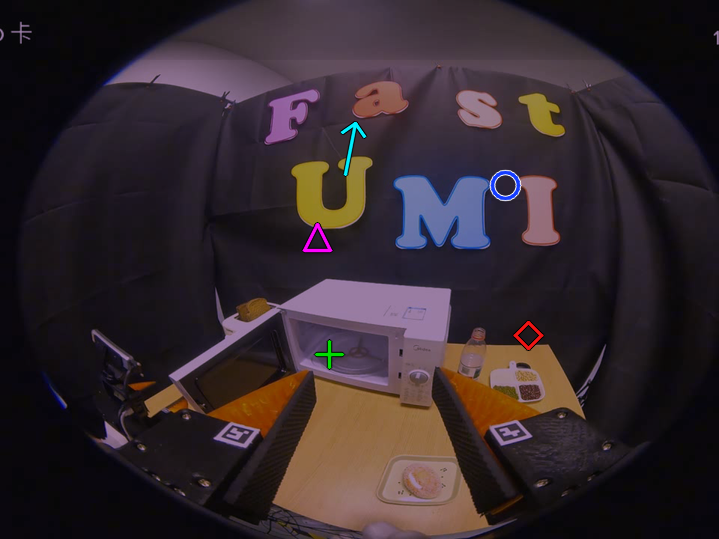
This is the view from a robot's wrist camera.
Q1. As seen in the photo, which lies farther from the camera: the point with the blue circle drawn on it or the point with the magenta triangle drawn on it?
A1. the point with the magenta triangle drawn on it

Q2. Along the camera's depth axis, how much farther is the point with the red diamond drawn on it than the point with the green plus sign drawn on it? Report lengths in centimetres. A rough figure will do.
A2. 12 cm

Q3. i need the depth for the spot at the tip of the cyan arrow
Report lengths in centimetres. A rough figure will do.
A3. 80 cm

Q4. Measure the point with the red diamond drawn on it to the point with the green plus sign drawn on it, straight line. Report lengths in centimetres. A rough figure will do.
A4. 75 cm

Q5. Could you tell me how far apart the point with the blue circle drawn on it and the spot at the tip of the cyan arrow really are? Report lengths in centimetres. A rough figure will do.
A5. 64 cm

